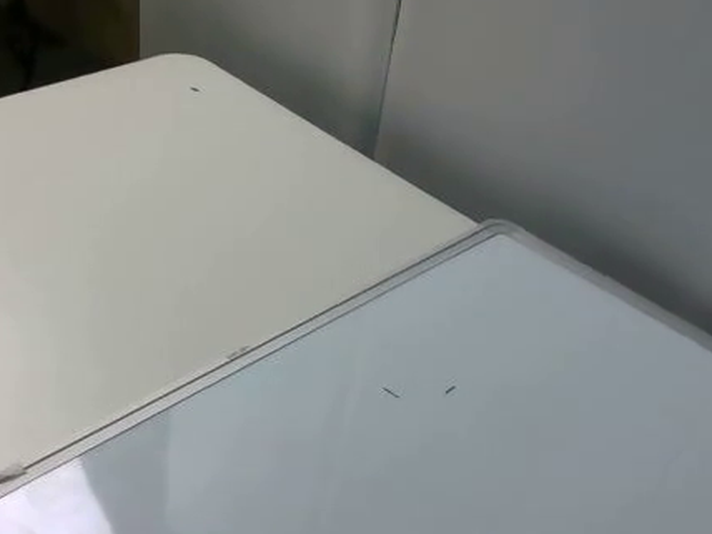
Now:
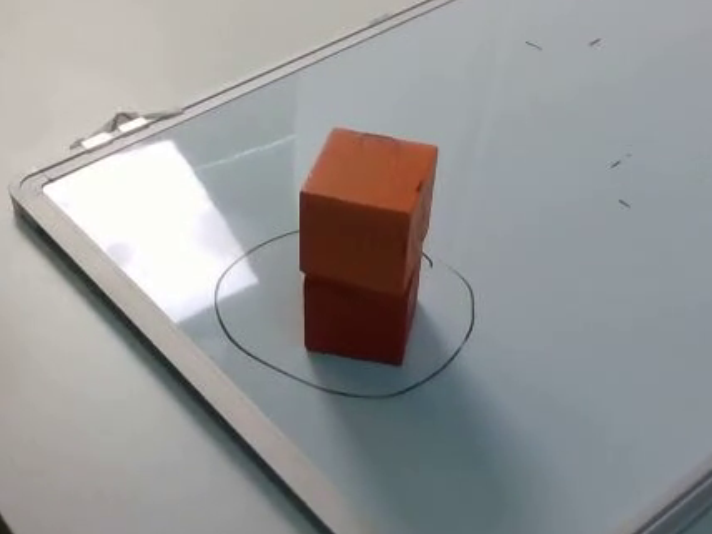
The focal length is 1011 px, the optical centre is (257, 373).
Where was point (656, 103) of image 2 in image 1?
[511, 468]
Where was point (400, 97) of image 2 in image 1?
[257, 454]
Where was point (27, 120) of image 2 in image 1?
out of view
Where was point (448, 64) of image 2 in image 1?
[306, 412]
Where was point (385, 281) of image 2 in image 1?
out of view
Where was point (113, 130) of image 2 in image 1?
out of view
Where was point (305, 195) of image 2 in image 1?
out of view
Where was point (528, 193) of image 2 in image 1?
out of view
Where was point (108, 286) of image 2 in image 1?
out of view
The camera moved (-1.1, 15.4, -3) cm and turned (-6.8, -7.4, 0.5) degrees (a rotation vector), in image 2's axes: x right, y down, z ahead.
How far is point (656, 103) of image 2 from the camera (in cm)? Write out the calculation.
In image 1: (511, 468)
Lens distortion: small
Corrected for the turn = (511, 468) rotated by (6.8, 7.4, -0.5) degrees = (654, 346)
Disparity in y = 346 - 103 = 243 px
Pixels from centre = 346 - 373 = -27 px
Depth = (focal length * move down - pixels from centre * move ahead) / disparity = (1011 * 15.4 - (-27) * (-3)) / 243 = (15569.4 - 81) / 243 = 15488.4 / 243 = 63.7 cm
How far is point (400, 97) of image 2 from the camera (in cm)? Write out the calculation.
In image 1: (257, 454)
Lens distortion: small
Corrected for the turn = (257, 454) rotated by (6.8, 7.4, -0.5) degrees = (388, 333)
Disparity in y = 333 - 97 = 236 px
Pixels from centre = 333 - 373 = -40 px
Depth = (focal length * move down - pixels from centre * move ahead) / disparity = (1011 * 15.4 - (-40) * (-3)) / 236 = (15569.4 - 120) / 236 = 15449.4 / 236 = 65.5 cm
